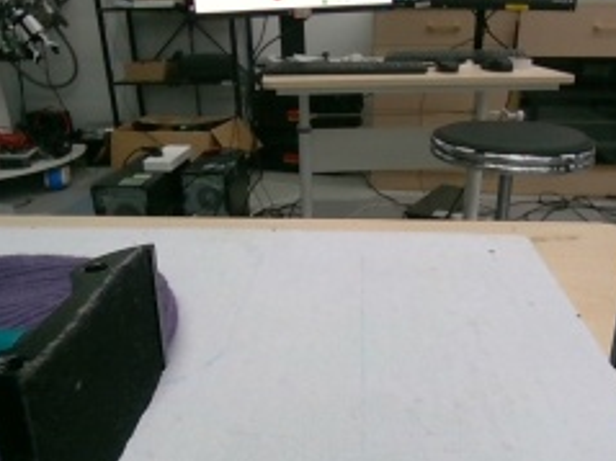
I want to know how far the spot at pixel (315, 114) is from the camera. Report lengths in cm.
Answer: 284.4
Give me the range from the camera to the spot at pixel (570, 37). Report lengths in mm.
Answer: 2298
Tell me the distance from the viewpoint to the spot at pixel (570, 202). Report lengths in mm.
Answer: 2490
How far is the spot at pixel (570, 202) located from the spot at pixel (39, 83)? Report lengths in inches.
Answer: 119.7
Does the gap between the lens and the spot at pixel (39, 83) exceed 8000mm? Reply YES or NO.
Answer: NO
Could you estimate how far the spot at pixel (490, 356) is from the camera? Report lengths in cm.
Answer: 27.4
